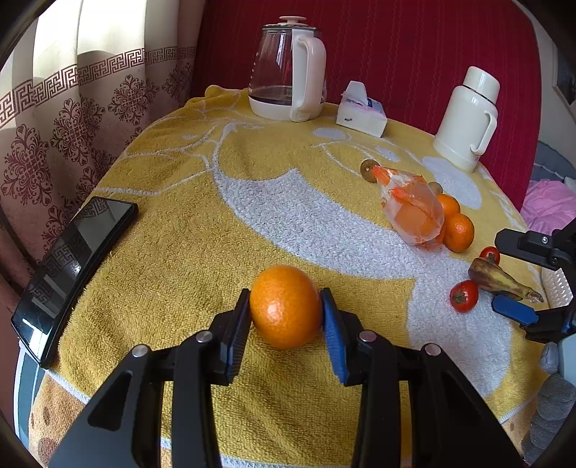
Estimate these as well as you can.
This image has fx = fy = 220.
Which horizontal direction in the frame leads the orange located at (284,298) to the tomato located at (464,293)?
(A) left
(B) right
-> B
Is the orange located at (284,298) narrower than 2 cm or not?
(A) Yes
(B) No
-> B
